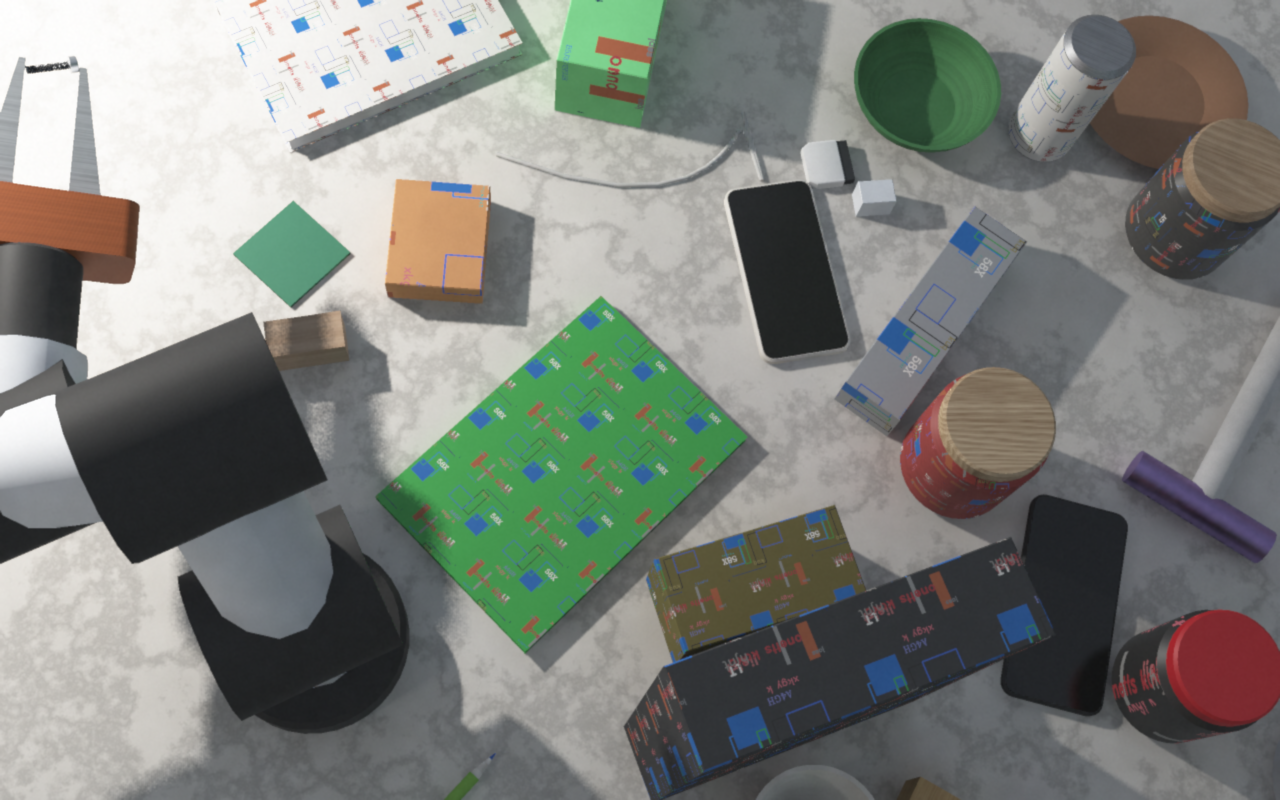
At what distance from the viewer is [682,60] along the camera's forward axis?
116.2 centimetres

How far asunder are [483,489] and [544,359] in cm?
10.7

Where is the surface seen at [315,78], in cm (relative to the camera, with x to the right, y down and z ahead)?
(-24.8, -24.6, 111.1)

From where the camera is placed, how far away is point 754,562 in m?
0.96

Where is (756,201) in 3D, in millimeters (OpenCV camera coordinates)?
(90, -153, 1118)

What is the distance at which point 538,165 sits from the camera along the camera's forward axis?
3.670ft

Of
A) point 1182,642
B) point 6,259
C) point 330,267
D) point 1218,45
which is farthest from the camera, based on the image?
point 1218,45

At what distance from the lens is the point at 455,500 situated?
102.3cm

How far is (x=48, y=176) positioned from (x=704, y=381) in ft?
1.68

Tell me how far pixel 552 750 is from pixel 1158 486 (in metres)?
0.47

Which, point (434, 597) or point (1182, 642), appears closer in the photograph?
point (1182, 642)

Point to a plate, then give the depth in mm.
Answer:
(1169, 91), 1184 mm

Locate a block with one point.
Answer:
(874, 197)

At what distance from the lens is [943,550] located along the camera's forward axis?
1051 mm

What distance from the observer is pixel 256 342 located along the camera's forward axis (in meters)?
0.72

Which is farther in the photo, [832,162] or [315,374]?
[832,162]

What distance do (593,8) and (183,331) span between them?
38.4 cm

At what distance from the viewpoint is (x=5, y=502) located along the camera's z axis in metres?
0.80

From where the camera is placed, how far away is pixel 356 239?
3.579 ft
